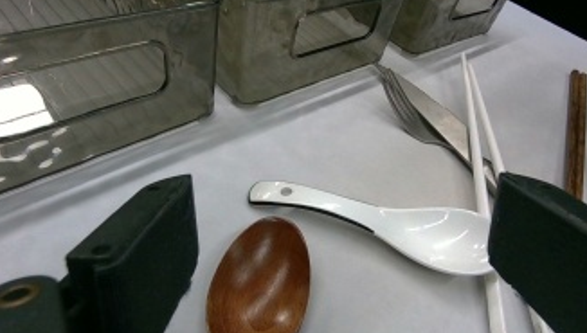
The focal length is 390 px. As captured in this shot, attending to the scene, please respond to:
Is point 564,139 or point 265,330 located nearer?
point 265,330

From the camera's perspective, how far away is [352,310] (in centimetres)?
17.8

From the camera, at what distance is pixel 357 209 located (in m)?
0.203

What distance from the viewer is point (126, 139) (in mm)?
217

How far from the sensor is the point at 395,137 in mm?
271

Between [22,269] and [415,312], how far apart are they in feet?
0.567

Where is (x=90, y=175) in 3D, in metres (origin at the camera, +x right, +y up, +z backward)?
(-0.104, -0.005, -0.205)

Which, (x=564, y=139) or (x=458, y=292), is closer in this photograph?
(x=458, y=292)

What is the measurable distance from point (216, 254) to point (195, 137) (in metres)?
0.081

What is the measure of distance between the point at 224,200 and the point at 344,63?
0.155 meters

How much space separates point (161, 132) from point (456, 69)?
0.271 metres

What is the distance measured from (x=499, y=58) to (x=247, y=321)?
1.214 feet

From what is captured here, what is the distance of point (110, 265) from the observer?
0.061m

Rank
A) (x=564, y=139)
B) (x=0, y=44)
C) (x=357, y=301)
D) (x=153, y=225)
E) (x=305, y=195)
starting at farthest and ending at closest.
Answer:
(x=564, y=139), (x=305, y=195), (x=357, y=301), (x=0, y=44), (x=153, y=225)

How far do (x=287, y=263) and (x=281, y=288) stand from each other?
1.2 cm

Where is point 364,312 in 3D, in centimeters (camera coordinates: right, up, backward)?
(3.3, -6.7, -17.8)

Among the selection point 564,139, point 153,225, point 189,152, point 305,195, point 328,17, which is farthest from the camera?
point 564,139

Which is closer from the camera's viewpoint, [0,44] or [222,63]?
[0,44]

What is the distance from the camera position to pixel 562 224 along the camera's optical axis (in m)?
0.071

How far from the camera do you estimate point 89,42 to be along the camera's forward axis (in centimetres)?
16.8

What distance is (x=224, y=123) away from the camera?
0.821 ft

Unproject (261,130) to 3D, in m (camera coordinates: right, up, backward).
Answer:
(-0.020, 0.023, -0.252)

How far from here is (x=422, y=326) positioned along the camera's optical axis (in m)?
0.178
